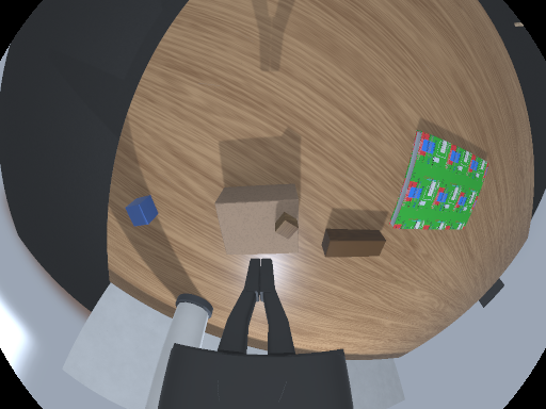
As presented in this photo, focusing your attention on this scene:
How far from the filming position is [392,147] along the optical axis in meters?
0.218

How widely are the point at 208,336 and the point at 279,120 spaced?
642 millimetres

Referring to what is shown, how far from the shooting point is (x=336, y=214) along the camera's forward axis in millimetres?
267

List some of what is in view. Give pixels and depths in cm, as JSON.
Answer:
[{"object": "box", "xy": [256, 218], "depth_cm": 21.5}, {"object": "cube", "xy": [286, 226], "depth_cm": 19.8}, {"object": "book", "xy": [438, 185], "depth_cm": 22.5}, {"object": "block", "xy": [352, 243], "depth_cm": 25.4}]

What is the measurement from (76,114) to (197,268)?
1496 mm

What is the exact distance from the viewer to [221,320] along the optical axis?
0.414 m

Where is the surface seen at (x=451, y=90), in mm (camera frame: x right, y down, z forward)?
(277, -178, 165)

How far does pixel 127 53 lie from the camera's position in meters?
0.602

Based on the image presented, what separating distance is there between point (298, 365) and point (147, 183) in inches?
11.41

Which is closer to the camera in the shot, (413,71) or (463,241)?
(413,71)

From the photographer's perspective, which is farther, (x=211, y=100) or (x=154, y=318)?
(x=154, y=318)

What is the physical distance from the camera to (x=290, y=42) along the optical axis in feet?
0.536

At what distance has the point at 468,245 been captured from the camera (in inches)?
12.24

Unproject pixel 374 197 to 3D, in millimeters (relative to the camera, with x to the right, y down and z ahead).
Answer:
(149, -10, 253)

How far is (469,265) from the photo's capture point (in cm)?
35.4

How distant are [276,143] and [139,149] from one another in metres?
0.197

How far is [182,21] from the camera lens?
142 millimetres

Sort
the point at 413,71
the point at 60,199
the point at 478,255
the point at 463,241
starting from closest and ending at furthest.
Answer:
the point at 413,71, the point at 463,241, the point at 478,255, the point at 60,199
